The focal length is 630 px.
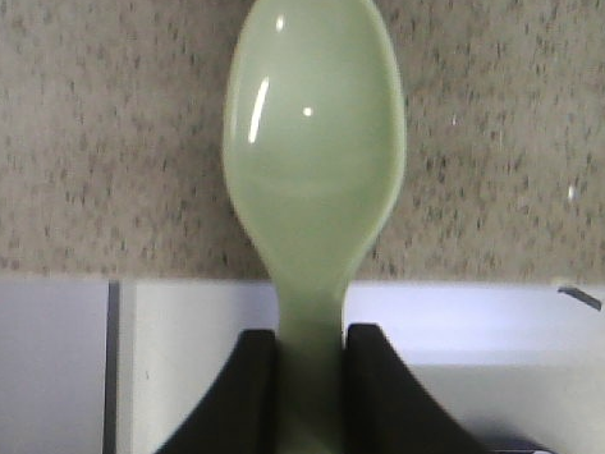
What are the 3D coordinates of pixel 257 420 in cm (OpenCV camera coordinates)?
(-0.6, 2.6, 8.5)

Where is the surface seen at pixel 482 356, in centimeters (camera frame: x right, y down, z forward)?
(30.5, 21.8, 107.7)

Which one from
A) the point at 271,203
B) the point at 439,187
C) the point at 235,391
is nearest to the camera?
the point at 235,391

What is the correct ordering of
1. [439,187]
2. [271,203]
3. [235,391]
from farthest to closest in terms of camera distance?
[439,187]
[271,203]
[235,391]

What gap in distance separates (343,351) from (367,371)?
0.041ft

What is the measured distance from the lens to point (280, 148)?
0.135m

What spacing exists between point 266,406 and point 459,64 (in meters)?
0.187

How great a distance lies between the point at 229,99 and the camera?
136mm

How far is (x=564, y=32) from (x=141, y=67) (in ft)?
0.543

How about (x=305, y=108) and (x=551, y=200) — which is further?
(x=551, y=200)

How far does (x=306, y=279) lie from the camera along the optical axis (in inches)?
4.81

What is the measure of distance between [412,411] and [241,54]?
0.086 m

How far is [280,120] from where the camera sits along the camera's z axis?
13.6 centimetres

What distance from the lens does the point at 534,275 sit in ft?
0.800

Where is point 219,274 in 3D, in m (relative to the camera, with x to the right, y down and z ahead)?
(-0.032, 0.018, 0.244)

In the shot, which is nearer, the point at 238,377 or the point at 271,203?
the point at 238,377

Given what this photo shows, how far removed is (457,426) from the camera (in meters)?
0.084

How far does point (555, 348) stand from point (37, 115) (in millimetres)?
1020

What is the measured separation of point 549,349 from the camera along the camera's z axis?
3.553ft

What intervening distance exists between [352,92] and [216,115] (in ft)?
0.390

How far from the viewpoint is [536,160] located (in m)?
0.243

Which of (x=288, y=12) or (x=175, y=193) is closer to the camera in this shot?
(x=288, y=12)

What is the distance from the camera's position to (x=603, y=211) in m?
0.243
